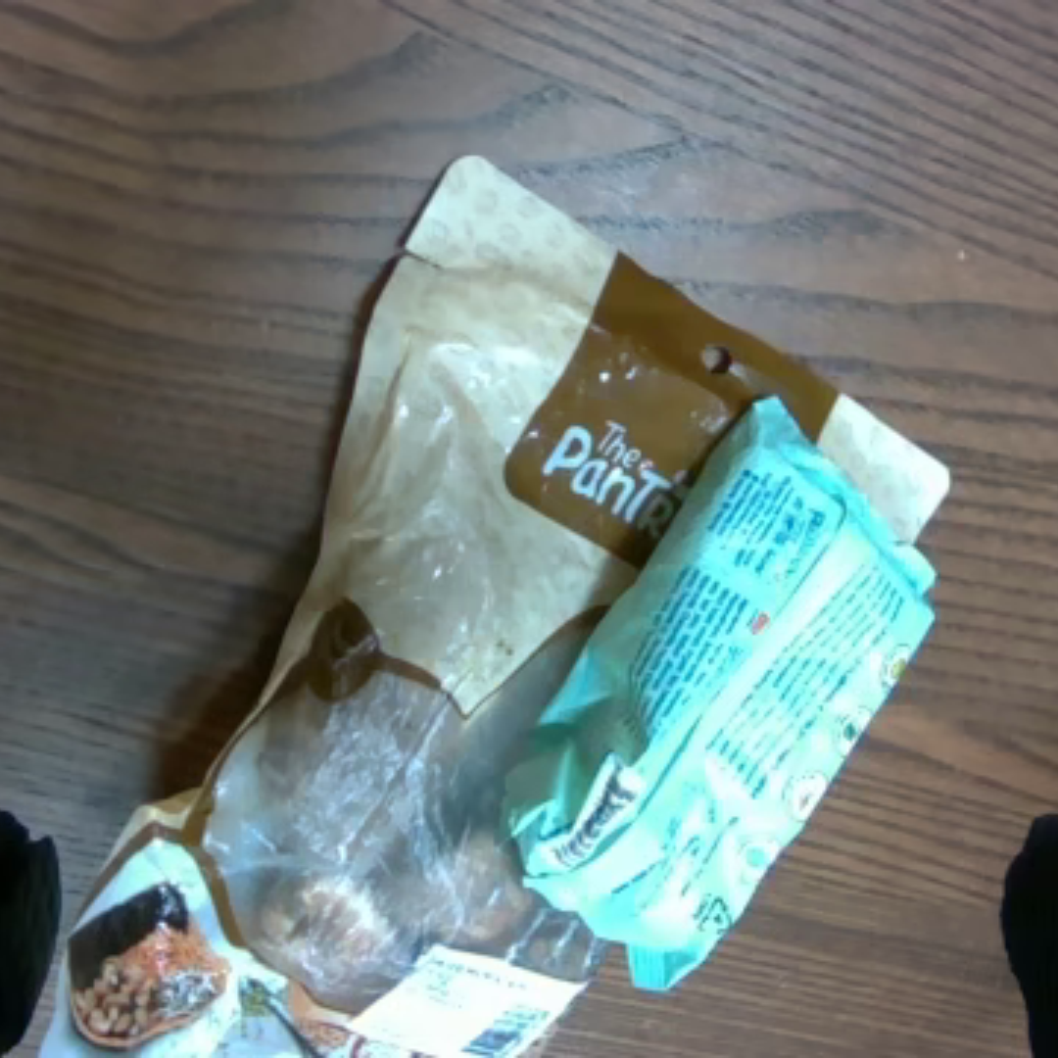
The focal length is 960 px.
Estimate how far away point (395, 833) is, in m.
0.219
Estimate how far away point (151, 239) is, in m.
0.209
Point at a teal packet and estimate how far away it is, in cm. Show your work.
Position in the image: (739, 665)
Edges: (576, 912), (856, 491)
Size in pixels = sqrt((856 - 576)^2 + (912 - 491)^2) = 506 px
Actual size ≈ 11.6 cm
Distance from the camera = focal length * actual size / size in pixels = 960 * 11.6 / 506 = 22.0 cm
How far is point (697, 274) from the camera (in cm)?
22.9
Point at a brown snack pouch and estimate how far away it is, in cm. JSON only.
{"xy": [556, 383], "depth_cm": 21.3}
